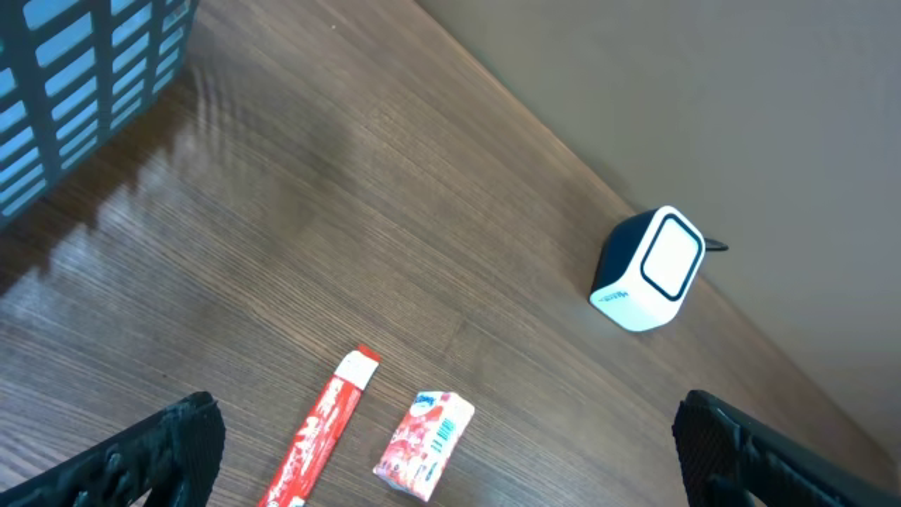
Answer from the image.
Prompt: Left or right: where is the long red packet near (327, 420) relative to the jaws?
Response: left

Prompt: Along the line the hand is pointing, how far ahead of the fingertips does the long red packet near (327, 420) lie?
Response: around 6.9 inches

